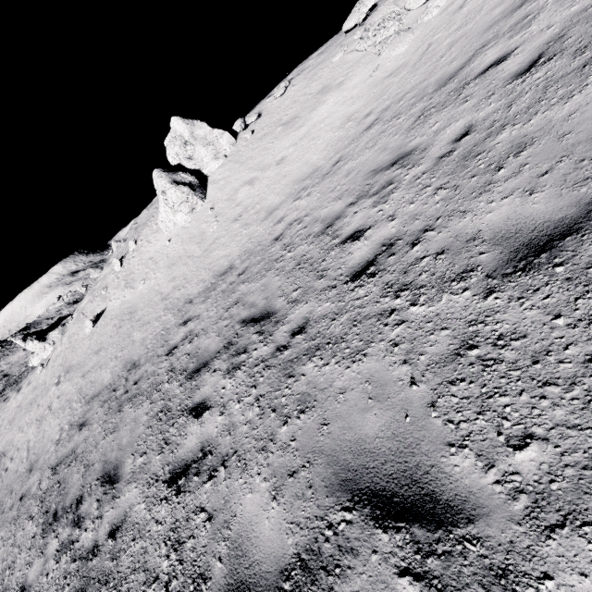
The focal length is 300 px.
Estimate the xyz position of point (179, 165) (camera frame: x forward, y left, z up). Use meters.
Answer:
(16.28, 6.39, 7.20)

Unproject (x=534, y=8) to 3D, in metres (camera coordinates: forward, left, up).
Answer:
(5.64, -4.54, 5.47)

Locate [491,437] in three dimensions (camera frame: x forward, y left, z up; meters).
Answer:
(2.09, -1.38, -1.00)

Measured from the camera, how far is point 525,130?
12.6 ft

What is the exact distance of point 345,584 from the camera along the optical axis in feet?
6.96

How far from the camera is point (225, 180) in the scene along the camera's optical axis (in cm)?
1430

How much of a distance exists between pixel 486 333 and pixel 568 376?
0.65 meters

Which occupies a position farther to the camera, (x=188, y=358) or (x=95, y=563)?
(x=188, y=358)

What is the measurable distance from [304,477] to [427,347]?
1.77 meters

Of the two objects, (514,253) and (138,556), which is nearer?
(514,253)

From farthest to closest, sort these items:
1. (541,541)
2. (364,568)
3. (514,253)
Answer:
1. (514,253)
2. (364,568)
3. (541,541)

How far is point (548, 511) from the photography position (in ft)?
5.51

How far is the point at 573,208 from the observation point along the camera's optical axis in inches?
107

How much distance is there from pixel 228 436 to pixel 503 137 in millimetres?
5676

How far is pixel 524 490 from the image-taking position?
5.90ft

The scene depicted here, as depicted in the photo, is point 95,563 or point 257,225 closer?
point 95,563

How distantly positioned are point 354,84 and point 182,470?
13047 mm

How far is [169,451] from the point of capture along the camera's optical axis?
4953 millimetres

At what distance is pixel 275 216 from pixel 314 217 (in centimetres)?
268

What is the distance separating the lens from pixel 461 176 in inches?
168

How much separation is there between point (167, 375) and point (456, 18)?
1215 centimetres

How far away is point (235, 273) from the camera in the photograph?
873 centimetres

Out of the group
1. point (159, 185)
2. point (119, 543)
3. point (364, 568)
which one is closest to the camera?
point (364, 568)
